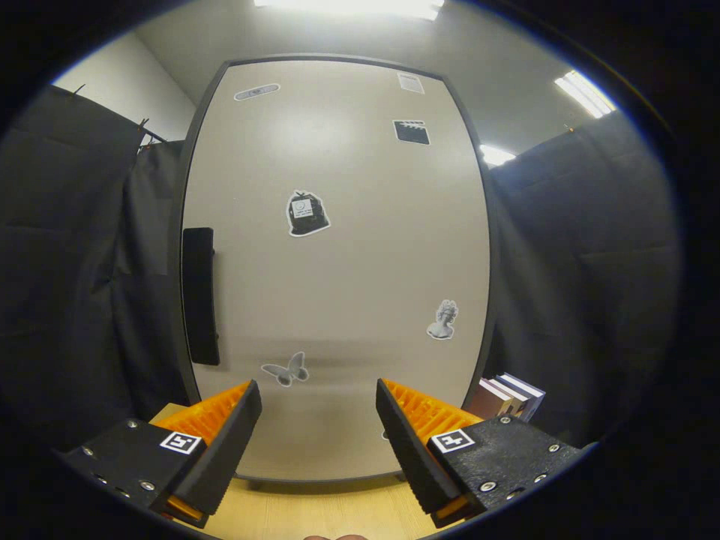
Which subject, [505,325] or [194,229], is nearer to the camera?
[194,229]

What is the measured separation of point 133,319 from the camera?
757 mm

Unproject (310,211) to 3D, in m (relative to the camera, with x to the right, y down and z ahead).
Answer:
(-0.046, -0.064, 0.226)

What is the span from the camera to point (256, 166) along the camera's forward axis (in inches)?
8.30

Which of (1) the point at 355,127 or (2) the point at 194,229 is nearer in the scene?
(2) the point at 194,229

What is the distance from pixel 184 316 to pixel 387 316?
20.3 centimetres

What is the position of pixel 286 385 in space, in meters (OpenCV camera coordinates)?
(-0.075, 0.142, 0.228)

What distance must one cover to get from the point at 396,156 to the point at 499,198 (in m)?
0.901

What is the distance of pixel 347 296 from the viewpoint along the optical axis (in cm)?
23.9

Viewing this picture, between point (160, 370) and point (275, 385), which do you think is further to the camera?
point (160, 370)

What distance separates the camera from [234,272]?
0.211 m

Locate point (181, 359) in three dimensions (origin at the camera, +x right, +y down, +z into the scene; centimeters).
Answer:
(-17.7, 10.4, 18.5)

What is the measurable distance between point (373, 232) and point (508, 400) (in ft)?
1.630

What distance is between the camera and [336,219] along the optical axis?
23.2 centimetres

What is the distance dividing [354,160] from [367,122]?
0.213 feet

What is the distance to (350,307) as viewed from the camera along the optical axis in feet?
0.790

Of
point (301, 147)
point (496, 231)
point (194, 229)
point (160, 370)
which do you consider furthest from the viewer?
point (160, 370)

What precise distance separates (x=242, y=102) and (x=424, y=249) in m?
0.292

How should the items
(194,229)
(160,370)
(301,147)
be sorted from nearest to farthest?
1. (194,229)
2. (301,147)
3. (160,370)

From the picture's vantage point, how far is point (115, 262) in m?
0.725

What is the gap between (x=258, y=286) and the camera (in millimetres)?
218

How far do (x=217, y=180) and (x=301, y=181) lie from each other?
8.7 centimetres

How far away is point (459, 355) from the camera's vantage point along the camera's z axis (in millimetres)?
273
